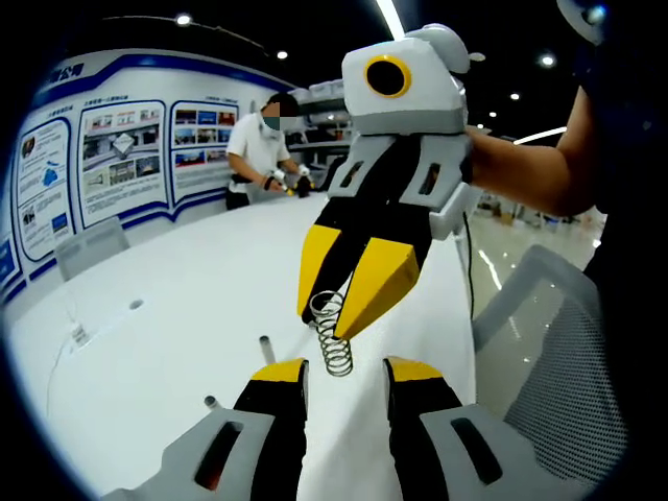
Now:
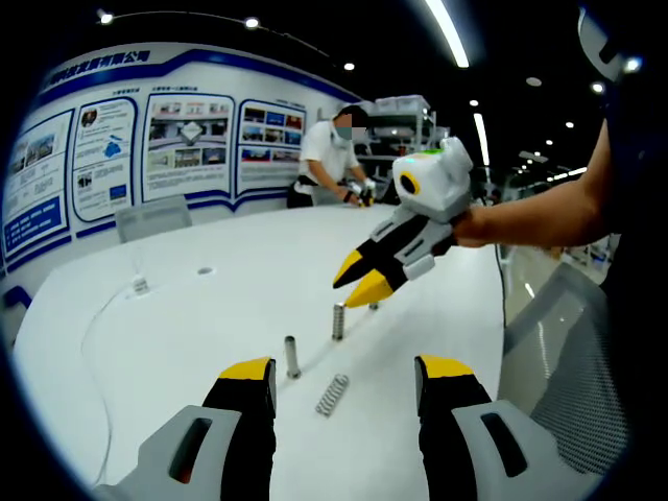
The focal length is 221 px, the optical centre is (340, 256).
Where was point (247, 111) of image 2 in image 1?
[179, 113]
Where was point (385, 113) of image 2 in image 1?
[320, 98]
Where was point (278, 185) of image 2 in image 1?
[215, 187]
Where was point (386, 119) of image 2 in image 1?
[321, 105]
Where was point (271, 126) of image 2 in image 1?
[204, 126]
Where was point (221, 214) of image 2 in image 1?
[161, 227]
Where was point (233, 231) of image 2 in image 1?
[166, 247]
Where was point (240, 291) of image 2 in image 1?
[170, 324]
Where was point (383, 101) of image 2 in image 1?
[317, 87]
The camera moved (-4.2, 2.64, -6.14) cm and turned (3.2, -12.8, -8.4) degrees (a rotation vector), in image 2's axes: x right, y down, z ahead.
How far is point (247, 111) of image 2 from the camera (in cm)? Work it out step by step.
Same point in image 1: (179, 113)
Lens distortion: too large to triangulate
Estimated depth ~ 188.1 cm
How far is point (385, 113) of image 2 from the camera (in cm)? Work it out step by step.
Same point in image 1: (320, 98)
Lens distortion: too large to triangulate
Estimated depth ~ 212.7 cm
